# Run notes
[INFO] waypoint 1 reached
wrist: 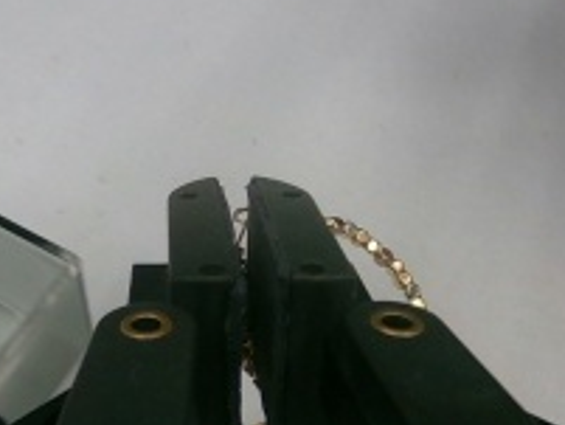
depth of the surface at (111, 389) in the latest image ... 6.3 cm
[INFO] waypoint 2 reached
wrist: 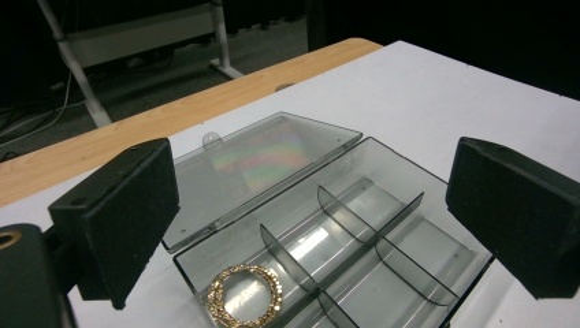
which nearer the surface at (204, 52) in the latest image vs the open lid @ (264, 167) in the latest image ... the open lid @ (264, 167) in the latest image
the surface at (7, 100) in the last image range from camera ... 138.3 cm
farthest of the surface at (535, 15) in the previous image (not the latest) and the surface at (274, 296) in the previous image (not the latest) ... the surface at (535, 15) in the previous image (not the latest)
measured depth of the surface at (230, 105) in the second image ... 41.3 cm
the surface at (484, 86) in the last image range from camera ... 41.7 cm
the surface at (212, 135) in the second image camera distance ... 31.9 cm
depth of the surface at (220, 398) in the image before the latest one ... 8.6 cm
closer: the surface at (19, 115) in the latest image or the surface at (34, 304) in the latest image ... the surface at (34, 304) in the latest image
